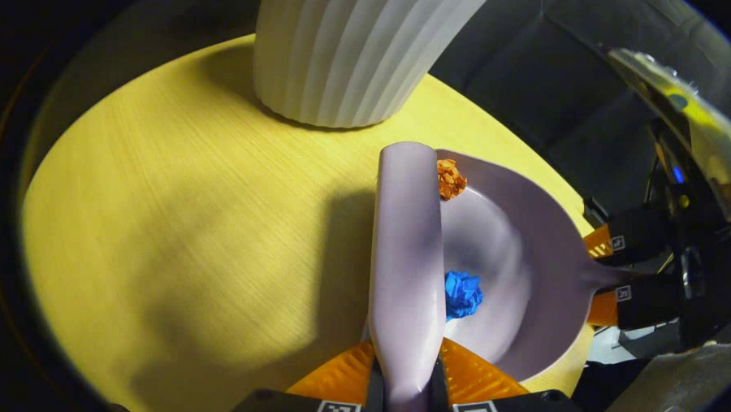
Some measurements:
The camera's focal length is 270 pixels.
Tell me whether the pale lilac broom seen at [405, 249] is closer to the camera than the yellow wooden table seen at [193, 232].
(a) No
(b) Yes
b
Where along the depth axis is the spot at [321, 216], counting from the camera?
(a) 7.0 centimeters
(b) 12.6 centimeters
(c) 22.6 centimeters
c
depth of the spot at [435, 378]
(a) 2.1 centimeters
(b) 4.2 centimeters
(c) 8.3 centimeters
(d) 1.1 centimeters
c
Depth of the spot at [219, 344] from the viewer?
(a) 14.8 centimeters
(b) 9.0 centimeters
a
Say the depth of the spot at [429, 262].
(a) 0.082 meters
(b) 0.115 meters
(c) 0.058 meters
b
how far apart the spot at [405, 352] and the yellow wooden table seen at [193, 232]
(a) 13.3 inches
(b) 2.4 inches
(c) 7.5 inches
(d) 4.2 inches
c
